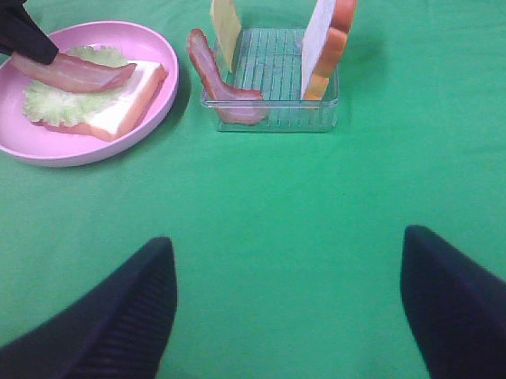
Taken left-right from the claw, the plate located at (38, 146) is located 0.241m to the left.
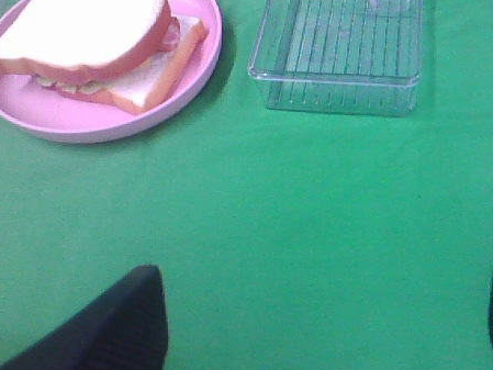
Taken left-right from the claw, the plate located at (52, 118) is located 0.217m to the left.
